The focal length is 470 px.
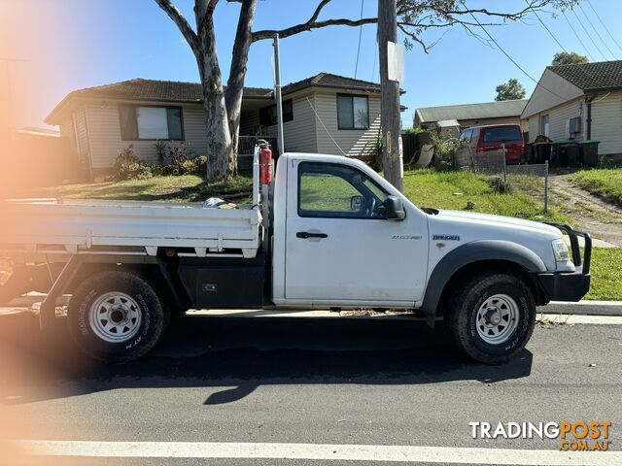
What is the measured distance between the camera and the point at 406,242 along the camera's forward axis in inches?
176

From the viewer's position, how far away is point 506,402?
12.4ft

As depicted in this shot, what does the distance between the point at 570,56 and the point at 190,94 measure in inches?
2118

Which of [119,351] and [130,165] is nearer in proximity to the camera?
[119,351]

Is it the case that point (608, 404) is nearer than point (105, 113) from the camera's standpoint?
Yes

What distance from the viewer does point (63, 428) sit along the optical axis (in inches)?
132

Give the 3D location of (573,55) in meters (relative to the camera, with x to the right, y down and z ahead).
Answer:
(31.91, -21.53, 57.38)

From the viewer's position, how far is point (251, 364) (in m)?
4.55

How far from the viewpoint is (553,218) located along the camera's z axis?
10.8 metres

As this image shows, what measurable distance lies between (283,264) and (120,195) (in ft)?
36.1

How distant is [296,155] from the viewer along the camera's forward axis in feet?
15.2

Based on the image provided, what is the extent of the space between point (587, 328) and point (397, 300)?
103 inches

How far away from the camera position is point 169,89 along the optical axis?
21719mm

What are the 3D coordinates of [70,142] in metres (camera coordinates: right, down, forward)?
(-12.62, -4.77, 24.80)

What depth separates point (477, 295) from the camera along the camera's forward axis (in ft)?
14.5

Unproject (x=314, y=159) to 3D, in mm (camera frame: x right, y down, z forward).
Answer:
(33, -718, 4625)

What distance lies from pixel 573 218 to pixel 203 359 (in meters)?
10.1

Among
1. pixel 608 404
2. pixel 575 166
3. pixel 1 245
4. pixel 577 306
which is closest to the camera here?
pixel 608 404

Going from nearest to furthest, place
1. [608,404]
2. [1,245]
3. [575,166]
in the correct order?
1. [608,404]
2. [1,245]
3. [575,166]

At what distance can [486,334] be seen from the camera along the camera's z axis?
4551 millimetres

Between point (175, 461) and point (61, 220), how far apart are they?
2509mm

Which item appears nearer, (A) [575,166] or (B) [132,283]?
(B) [132,283]

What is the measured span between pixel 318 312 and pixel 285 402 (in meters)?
2.42
